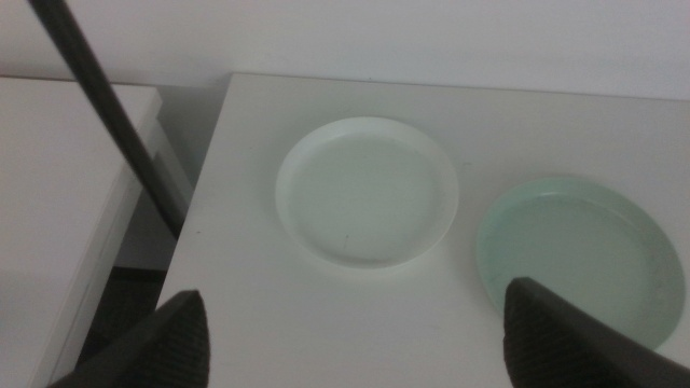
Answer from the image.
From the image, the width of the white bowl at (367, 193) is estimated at 19 centimeters.
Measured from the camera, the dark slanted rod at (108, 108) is 37 centimeters away.
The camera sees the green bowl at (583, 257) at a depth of 49 centimeters.
